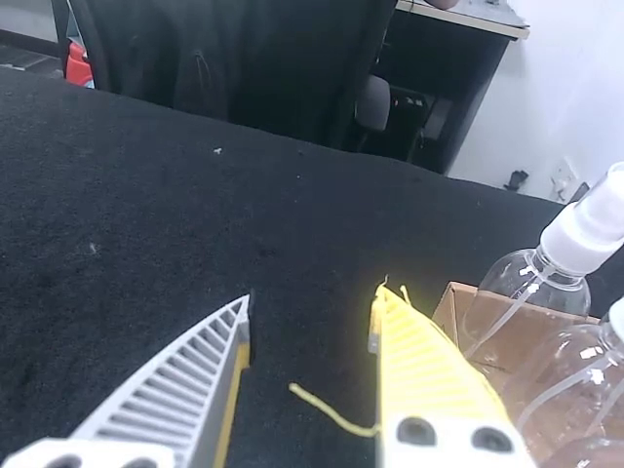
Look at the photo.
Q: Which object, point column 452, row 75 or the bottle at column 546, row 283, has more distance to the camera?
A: Point column 452, row 75.
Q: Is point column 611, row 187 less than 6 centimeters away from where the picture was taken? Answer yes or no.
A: No.
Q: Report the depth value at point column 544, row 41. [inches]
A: 60.6 inches.
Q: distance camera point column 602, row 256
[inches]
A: 6.1 inches.
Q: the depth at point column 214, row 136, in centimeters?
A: 52.4 centimeters.
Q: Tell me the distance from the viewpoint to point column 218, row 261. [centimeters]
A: 36.5 centimeters.
